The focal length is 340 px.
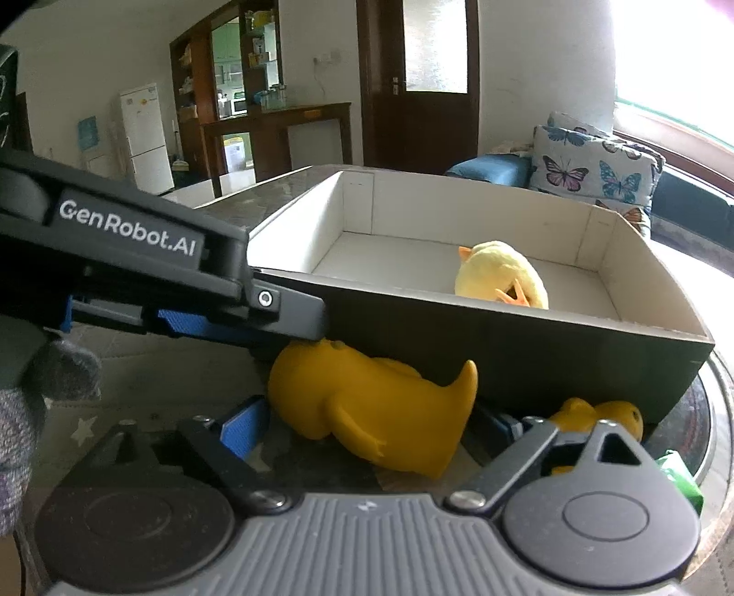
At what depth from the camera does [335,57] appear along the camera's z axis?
6.445 feet

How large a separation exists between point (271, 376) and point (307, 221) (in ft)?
0.503

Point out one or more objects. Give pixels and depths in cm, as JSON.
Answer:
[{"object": "box", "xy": [504, 348], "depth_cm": 14.8}]

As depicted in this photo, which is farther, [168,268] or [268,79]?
[268,79]

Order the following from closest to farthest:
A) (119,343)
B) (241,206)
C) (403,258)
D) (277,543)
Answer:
(277,543) < (119,343) < (403,258) < (241,206)

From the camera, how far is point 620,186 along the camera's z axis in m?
1.081

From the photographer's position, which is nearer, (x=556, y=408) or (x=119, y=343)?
(x=556, y=408)

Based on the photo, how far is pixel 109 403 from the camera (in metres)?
0.176

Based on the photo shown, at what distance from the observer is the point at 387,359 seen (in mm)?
158

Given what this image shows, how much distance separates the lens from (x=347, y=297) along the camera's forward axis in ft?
0.502

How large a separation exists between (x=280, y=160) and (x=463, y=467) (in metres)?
3.089

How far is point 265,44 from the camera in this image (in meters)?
2.378

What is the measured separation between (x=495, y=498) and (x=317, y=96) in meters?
2.823

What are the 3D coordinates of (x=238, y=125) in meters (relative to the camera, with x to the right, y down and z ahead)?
(-0.854, -1.279, 1.908)

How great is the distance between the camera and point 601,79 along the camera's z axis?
111.1 cm

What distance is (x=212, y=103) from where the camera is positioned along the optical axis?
3437 millimetres

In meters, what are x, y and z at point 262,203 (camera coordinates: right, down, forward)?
(-0.157, -0.172, 0.482)

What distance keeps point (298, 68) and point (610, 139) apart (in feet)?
7.551
